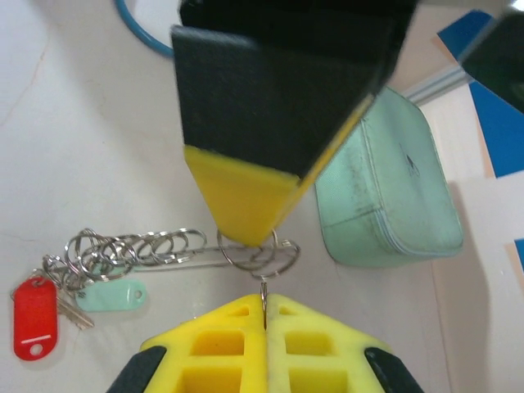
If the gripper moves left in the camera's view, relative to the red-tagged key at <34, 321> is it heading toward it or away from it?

toward it

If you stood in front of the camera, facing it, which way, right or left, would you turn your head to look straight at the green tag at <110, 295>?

right

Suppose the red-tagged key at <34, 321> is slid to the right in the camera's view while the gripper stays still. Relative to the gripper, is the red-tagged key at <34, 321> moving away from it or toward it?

toward it

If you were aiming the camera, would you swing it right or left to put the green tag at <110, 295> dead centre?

left

